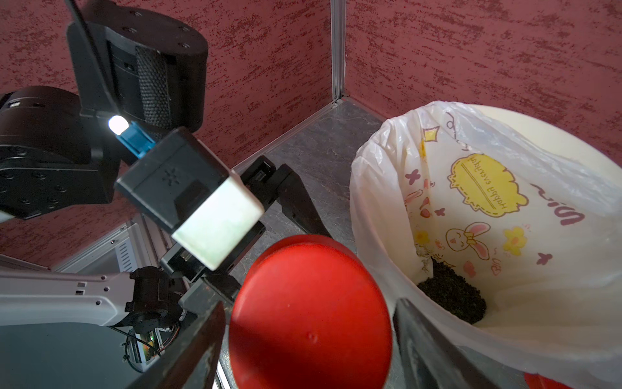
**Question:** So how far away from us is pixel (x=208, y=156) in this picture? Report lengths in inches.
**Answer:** 3.5 in

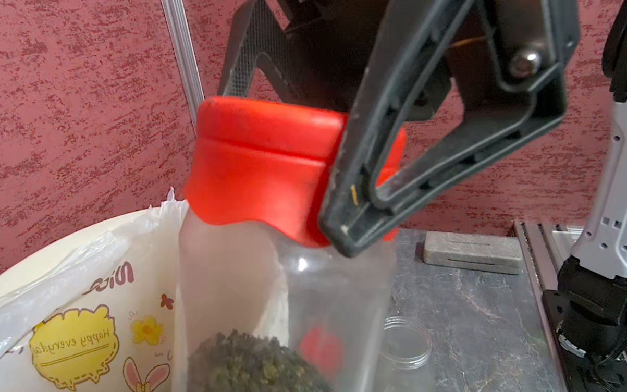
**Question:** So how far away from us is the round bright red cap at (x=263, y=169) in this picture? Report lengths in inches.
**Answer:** 3.4 in

